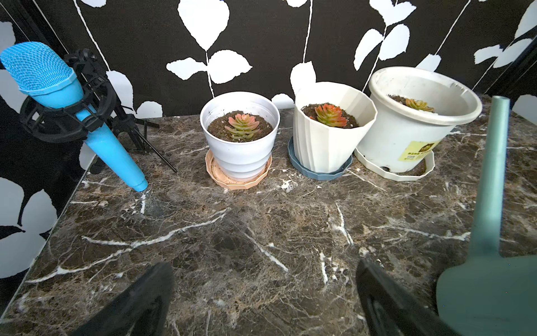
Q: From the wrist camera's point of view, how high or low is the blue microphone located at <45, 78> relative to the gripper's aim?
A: Up 7.3 centimeters.
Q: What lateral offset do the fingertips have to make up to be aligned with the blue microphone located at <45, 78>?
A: Left 22.3 centimeters.
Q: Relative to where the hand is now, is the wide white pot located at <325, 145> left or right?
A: Right.
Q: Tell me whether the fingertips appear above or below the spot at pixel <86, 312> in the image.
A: Above.
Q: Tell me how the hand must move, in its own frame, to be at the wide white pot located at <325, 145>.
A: Right 10.2 centimeters, down 2.8 centimeters and forward 22.8 centimeters.
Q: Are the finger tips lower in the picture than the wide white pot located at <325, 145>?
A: Yes.
